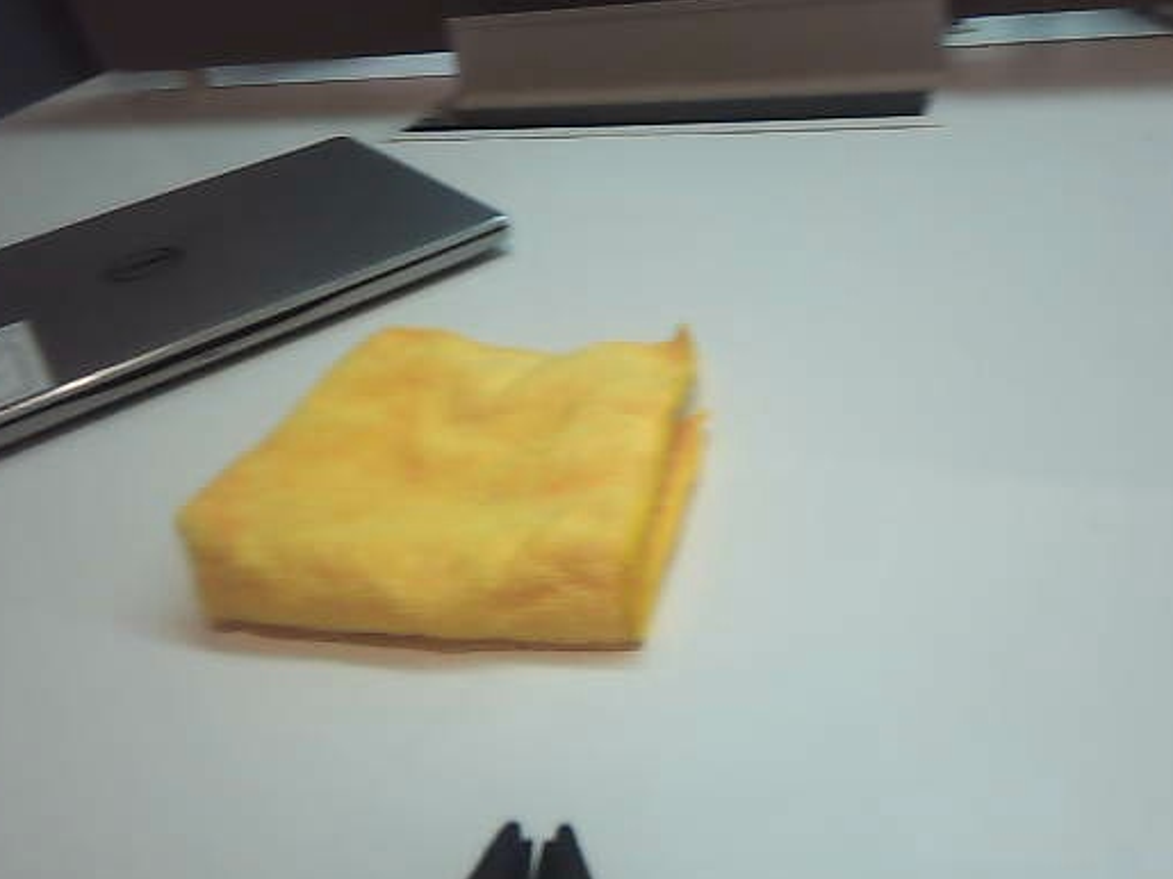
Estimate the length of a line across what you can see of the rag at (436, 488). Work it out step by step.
Physical size ≈ 15.8 cm
Edge pixels: (206, 486), (689, 491)
Size in the image = √((689 - 206)² + (491 - 486)²) = 483 px
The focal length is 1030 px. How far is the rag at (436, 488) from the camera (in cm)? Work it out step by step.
Distance = focal length × physical size / size in the image = 1030 × 15.8 / 483 = 33.7 cm
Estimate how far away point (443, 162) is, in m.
0.69
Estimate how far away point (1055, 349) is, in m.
0.39
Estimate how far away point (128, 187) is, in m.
0.74
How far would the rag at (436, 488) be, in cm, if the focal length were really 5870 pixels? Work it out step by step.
Distance = focal length × physical size / size in the image = 5870 × 15.8 / 483 = 192.0 cm
